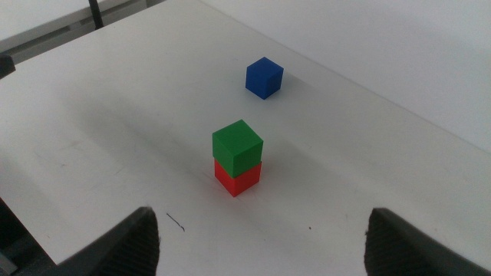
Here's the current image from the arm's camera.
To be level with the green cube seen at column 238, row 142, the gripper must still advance 32.7 cm.
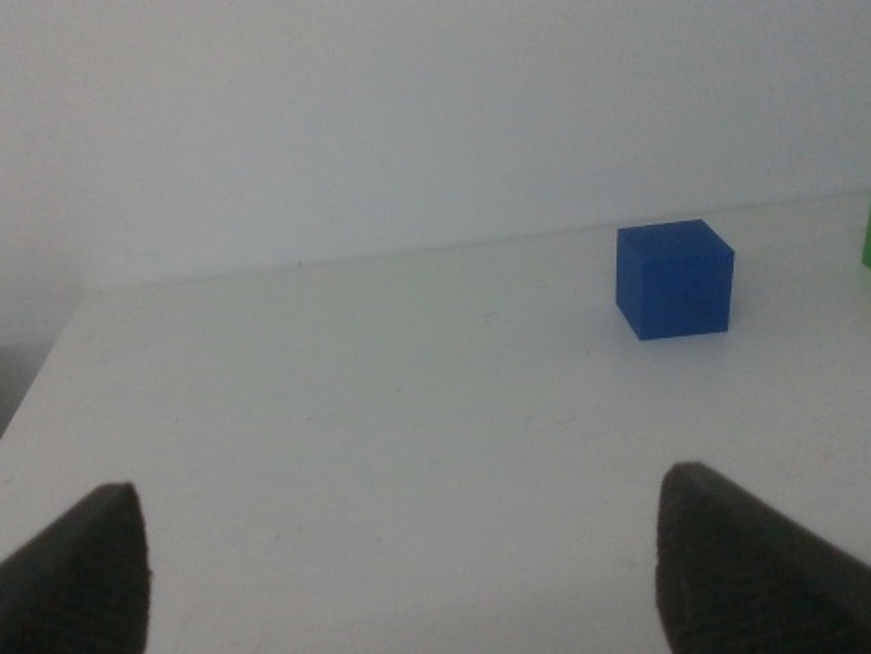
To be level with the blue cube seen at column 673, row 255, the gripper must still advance 35.2 cm.
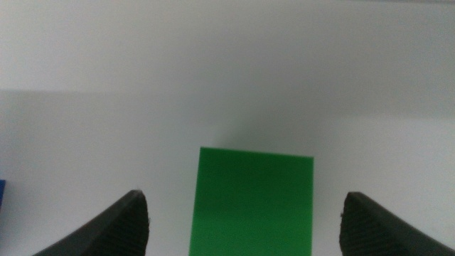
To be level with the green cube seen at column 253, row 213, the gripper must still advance 1.5 cm.
